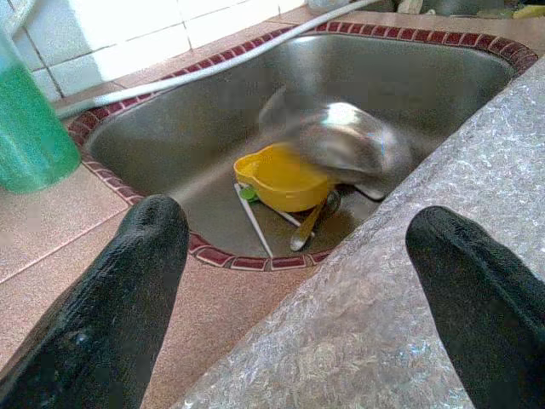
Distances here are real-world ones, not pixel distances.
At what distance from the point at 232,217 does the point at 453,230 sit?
1.167ft

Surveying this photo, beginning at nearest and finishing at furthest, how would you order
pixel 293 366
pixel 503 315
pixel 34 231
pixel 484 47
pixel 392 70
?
1. pixel 503 315
2. pixel 293 366
3. pixel 34 231
4. pixel 484 47
5. pixel 392 70

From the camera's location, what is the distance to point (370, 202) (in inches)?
16.73

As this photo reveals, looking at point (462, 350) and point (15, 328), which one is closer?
point (462, 350)

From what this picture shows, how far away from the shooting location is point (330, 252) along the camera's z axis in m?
0.174

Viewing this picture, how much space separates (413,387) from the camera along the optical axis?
0.108 meters

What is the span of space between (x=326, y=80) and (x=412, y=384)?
50.1 centimetres

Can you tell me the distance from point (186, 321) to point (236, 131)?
37.4 centimetres

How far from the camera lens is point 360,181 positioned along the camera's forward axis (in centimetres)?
44.1

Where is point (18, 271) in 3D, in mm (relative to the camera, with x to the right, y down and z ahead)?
(-148, 39, 197)

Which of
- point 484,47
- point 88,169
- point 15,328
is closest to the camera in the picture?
point 15,328

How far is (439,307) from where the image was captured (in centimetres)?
8.4

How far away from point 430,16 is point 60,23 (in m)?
0.476

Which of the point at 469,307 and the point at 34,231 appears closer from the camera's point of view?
the point at 469,307

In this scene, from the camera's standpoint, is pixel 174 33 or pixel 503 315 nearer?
pixel 503 315

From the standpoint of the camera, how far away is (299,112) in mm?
559

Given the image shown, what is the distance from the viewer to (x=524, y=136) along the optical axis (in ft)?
0.649

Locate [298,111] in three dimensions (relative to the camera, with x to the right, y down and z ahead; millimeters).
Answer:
(38, -151, 558)

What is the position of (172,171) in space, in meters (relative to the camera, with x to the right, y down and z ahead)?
(-0.131, -0.041, 0.437)

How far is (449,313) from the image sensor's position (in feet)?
0.263

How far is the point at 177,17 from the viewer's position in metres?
0.470

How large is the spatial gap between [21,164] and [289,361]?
0.237m

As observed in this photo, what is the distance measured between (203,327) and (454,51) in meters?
0.430
